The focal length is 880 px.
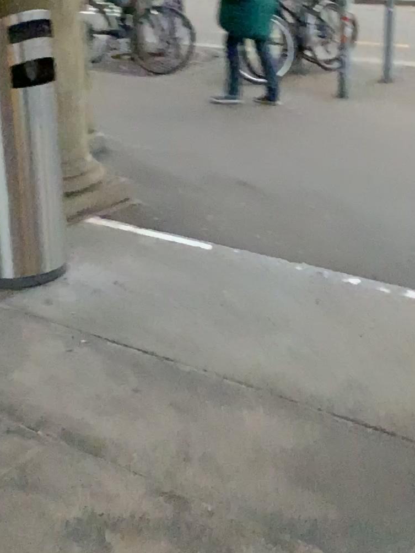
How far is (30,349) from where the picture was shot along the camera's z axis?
2937 mm

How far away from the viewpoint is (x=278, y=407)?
2.57 meters

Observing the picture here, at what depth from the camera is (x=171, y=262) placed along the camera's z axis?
3594mm

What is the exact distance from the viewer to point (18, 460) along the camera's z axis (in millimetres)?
2366

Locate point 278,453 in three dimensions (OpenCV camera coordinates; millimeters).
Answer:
(187, 457, 2364)

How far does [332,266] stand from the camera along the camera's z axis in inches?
155

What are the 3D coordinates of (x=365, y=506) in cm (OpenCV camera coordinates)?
(37, 54, 215)

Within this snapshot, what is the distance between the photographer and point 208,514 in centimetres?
214

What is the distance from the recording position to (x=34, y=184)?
11.0ft

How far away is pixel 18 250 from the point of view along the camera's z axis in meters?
3.41

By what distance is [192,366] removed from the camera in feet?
9.20
